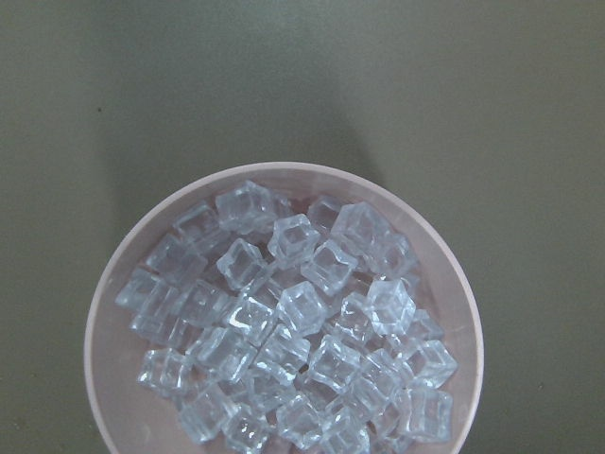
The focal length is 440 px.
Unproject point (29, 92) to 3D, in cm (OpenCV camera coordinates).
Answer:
(-19.2, -9.4, 30.6)

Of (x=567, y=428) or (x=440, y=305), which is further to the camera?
(x=567, y=428)

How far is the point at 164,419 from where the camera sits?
26.0 cm

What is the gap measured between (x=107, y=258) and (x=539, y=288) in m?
0.31

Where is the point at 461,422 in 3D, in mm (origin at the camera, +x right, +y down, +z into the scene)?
(82, 102, 226)

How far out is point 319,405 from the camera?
26.2cm

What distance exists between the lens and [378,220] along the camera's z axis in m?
0.25

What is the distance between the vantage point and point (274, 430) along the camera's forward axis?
259 mm

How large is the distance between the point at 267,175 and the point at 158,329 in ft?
0.37

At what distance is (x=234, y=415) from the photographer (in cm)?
25.2

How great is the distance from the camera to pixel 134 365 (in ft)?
0.84

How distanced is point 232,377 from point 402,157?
18.4cm

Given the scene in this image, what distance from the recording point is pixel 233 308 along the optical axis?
0.844 ft

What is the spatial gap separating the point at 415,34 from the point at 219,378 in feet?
0.85

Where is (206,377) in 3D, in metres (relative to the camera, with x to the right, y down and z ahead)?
(-0.058, 0.091, 0.261)

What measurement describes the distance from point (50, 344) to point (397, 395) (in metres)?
0.25

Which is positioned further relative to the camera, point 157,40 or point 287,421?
point 157,40

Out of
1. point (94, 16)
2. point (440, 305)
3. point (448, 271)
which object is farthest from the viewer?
point (94, 16)

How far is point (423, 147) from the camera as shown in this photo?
1.008 ft

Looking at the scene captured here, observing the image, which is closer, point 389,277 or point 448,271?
point 448,271

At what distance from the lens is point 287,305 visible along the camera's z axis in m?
0.26

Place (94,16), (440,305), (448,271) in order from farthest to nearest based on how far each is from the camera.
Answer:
(94,16) → (440,305) → (448,271)

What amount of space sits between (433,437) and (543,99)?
234 millimetres
